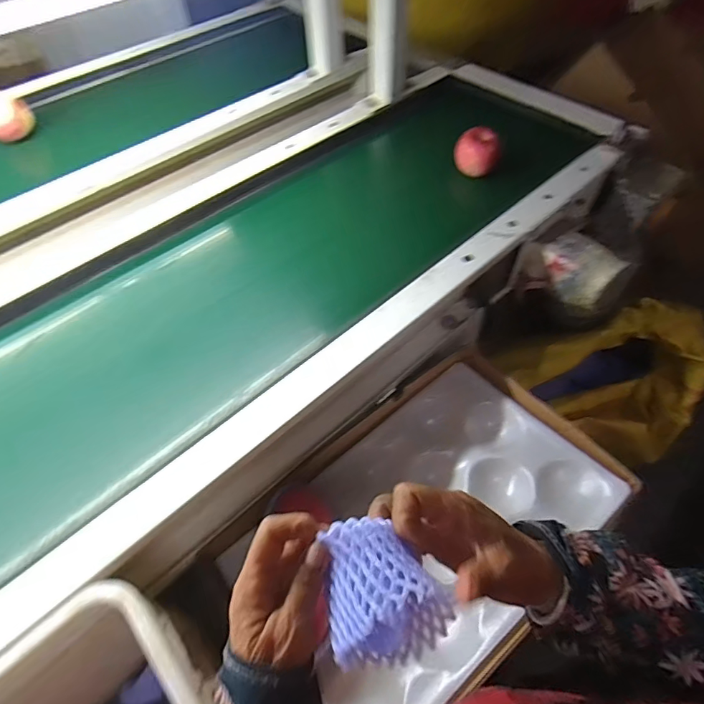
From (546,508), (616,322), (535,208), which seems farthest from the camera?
(616,322)

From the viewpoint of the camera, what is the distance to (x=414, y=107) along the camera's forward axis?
40.83 inches

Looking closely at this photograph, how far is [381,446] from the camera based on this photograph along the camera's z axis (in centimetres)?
66.0

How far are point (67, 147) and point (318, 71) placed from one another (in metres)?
0.594

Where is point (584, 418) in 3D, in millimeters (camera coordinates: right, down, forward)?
(540, 155, 1056)

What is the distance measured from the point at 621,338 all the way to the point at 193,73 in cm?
122.7

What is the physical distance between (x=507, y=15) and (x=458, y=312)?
1.134 m

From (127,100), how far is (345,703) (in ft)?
4.187

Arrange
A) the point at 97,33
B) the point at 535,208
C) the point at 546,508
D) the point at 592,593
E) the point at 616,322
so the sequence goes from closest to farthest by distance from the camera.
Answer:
the point at 592,593
the point at 546,508
the point at 535,208
the point at 616,322
the point at 97,33

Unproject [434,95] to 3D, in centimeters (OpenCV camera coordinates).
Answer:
(18.6, -58.1, 102.7)

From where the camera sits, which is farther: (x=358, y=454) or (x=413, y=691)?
(x=358, y=454)

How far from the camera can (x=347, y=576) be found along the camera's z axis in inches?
10.58

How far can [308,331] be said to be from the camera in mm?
918

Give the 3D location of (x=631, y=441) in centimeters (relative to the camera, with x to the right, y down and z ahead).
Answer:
(62.0, 20.0, 100.9)

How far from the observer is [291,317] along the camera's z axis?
902mm

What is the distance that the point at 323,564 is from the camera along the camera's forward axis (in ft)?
0.933

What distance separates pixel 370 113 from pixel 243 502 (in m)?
0.777

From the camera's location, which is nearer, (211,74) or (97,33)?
(211,74)

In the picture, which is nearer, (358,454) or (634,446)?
(358,454)

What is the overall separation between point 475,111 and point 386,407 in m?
0.705

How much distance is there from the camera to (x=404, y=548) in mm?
275

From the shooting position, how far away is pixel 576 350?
1.015m

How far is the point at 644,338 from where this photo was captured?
977 millimetres
